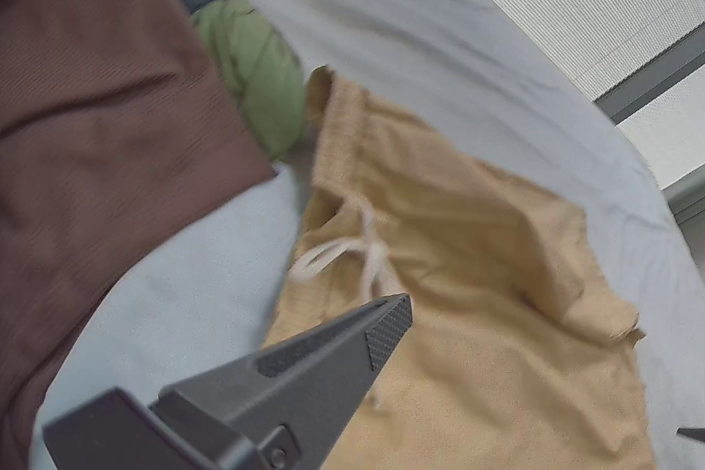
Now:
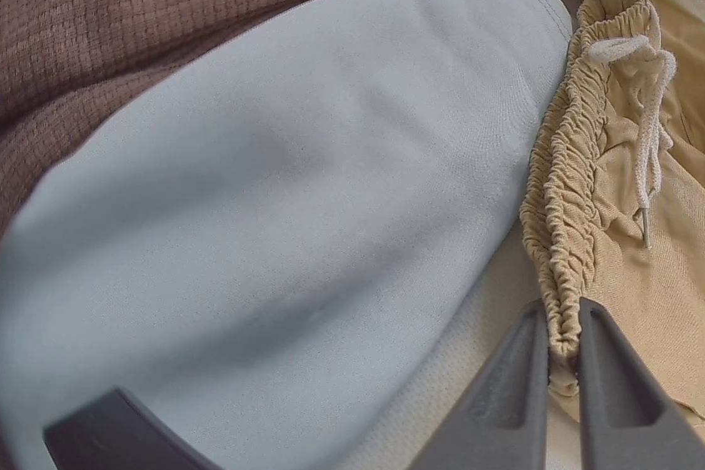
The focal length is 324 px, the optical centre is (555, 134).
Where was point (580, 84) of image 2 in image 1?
[289, 296]
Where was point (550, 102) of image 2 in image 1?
[261, 319]
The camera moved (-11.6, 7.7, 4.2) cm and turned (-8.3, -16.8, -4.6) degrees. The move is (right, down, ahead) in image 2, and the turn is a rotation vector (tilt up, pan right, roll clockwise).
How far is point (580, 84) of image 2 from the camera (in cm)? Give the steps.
Match in image 1: (289, 296)
Lens distortion: too large to triangulate
Depth ≈ 13.4 cm
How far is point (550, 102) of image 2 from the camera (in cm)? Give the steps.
Match in image 1: (261, 319)
Lens distortion: too large to triangulate
Depth ≈ 12.7 cm
